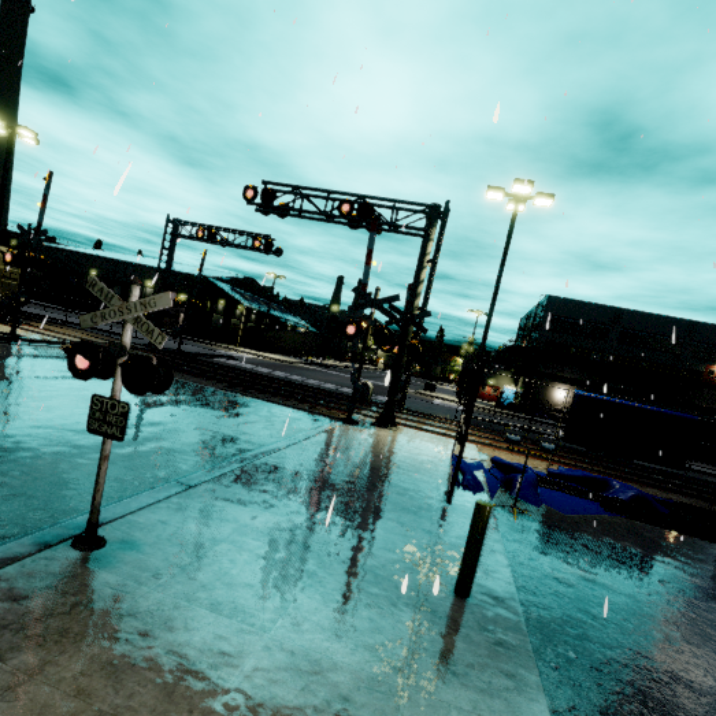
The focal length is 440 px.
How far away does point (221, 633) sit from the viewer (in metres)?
3.68

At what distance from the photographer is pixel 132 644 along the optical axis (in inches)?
131

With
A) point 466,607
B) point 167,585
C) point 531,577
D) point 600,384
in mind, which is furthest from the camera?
point 600,384

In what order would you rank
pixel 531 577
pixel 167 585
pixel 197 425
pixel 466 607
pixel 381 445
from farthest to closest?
pixel 381 445 > pixel 197 425 > pixel 531 577 > pixel 466 607 > pixel 167 585

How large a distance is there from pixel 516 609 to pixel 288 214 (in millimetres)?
17439

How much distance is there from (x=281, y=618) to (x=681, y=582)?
25.5 feet

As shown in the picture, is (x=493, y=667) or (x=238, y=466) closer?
(x=493, y=667)

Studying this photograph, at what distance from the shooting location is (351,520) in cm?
689

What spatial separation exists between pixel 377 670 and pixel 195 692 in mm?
1516

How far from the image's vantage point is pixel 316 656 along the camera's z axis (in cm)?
364

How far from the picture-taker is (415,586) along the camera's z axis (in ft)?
17.2

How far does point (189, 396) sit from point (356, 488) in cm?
986

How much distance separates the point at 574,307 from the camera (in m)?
55.0

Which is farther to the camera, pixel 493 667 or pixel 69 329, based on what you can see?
pixel 69 329

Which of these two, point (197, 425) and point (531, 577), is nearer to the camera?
point (531, 577)

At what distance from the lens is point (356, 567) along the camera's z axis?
539cm

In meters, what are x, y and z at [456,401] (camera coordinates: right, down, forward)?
(10.49, 4.85, 46.45)

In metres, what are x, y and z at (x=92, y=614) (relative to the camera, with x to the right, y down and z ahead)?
(-2.26, 2.19, 3.57)

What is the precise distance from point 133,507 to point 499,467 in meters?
11.2

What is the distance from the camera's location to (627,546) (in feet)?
30.1

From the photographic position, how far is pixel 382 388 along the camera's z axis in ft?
147

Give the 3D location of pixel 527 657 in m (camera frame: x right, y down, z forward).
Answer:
(1.73, 3.07, 4.28)

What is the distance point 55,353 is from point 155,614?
64.1ft
